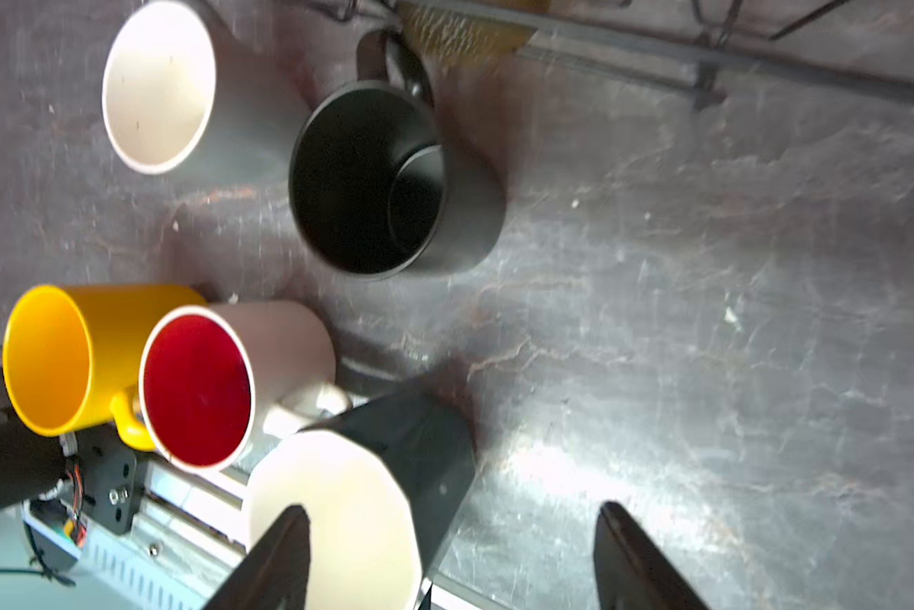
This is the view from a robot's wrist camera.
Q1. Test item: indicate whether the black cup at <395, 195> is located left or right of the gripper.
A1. left

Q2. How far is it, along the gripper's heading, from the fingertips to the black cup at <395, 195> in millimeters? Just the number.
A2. 219

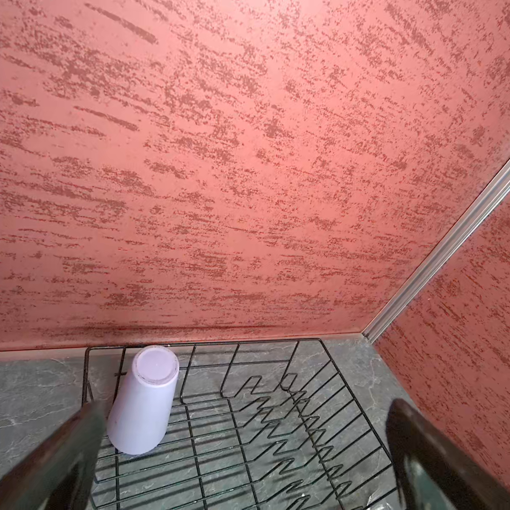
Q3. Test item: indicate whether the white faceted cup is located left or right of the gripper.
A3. left

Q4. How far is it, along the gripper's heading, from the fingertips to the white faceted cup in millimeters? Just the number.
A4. 183

